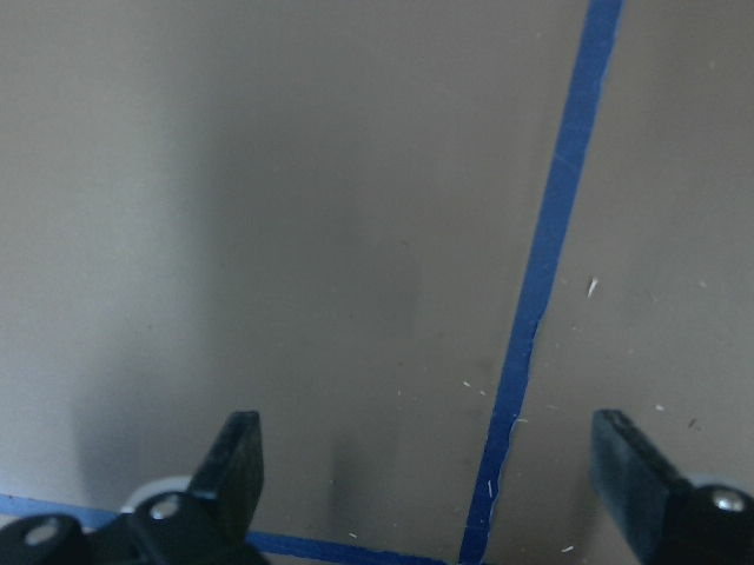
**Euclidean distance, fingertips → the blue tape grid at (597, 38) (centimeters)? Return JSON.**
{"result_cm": 12.0}

